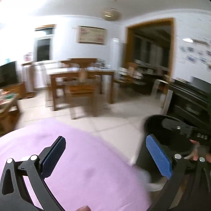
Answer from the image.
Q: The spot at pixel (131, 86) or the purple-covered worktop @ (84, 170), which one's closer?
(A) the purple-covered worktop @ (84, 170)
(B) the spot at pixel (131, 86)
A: A
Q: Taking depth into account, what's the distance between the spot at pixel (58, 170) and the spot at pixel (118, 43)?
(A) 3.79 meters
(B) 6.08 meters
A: A
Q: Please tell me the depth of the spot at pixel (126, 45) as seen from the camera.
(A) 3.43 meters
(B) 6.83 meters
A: A
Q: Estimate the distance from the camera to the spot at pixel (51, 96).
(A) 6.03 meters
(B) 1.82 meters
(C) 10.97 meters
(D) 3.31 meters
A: B
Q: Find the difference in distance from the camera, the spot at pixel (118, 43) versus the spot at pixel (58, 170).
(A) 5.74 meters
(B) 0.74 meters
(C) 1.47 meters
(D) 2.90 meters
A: D
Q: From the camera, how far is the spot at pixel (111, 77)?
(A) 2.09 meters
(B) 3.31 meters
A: A
